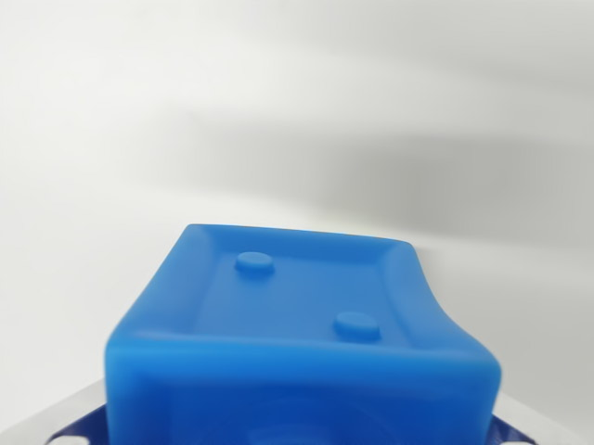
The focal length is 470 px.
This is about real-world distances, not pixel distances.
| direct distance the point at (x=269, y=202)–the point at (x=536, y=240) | 6.3 inches |
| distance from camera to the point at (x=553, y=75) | 9.9 inches |
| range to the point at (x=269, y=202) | 10.7 inches |
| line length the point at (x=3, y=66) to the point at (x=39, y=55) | 0.8 inches |
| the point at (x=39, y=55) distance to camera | 9.8 inches |
